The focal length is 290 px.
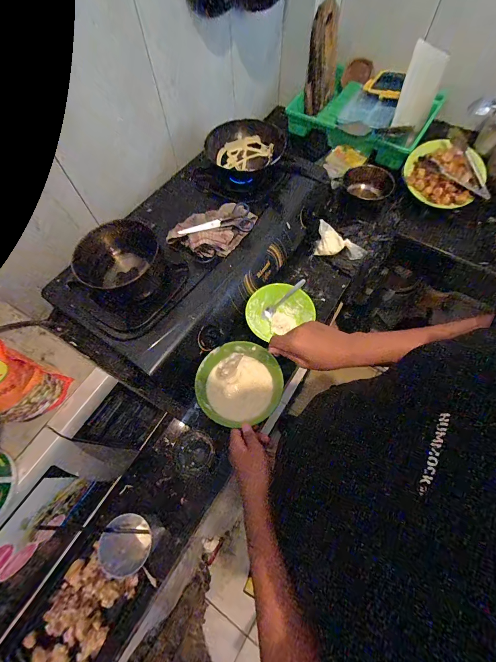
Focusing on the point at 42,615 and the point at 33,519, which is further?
the point at 42,615

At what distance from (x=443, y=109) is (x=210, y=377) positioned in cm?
123.6

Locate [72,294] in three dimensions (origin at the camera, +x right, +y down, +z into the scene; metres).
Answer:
(-0.370, -0.077, 0.612)

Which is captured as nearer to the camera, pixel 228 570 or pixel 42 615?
pixel 42 615

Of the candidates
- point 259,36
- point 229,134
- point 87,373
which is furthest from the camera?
point 259,36

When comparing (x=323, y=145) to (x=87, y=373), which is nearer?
(x=87, y=373)

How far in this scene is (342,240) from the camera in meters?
0.769

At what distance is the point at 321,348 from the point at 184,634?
1.265 m

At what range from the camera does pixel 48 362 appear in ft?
1.281

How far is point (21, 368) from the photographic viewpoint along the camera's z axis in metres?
0.300

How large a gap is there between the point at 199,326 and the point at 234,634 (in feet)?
3.981

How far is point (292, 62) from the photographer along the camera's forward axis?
966mm

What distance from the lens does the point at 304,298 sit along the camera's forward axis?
2.207 feet

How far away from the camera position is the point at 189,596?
1.080 meters

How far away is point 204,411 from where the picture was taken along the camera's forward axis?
558 millimetres

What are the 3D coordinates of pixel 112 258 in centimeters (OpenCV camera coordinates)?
(-28.2, -15.0, 60.4)

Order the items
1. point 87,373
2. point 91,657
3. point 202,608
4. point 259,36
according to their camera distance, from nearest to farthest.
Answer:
point 87,373 < point 91,657 < point 259,36 < point 202,608

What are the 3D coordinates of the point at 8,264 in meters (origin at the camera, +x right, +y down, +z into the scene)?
(-0.512, -0.142, 0.621)

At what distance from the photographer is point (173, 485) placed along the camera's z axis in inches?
22.64

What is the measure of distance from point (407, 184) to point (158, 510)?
1.024 metres

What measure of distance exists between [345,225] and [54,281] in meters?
0.724

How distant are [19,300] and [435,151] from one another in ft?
3.717

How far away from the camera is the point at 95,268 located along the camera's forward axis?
586mm
